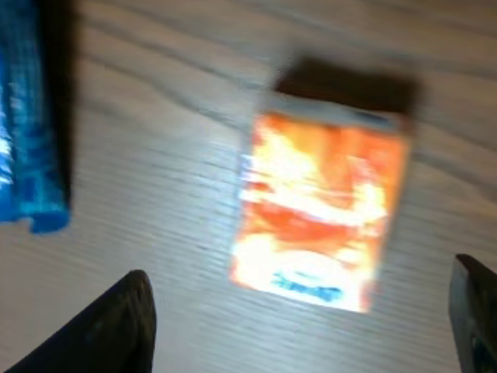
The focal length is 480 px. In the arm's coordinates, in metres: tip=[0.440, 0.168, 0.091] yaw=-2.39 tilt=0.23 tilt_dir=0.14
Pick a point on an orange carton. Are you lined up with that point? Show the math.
Orange carton: at (325, 168)
Spot straight below the gripper: (329, 174)
Offset right in the image ≈ -0.001 m
Offset up in the image ≈ 0.001 m
Image right, in the arm's axes = (cos(yaw), sin(yaw)) = (cos(-2.39), sin(-2.39)) = (-0.731, -0.683)
Image up, in the arm's axes = (-sin(yaw), cos(yaw)) = (0.683, -0.731)
Move = offset right · image right + offset up · image up = -0.001 · (-0.731, -0.683) + 0.001 · (0.683, -0.731) = (0.001, 0.000) m
New position = tip + move = (0.440, 0.168) + (0.001, 0.000) = (0.441, 0.168) m
Length of the move = √(0.001² + 0.000²) = 0.001 m
Lined up (within 0.02 m)? 0.001 < 0.02, so yes
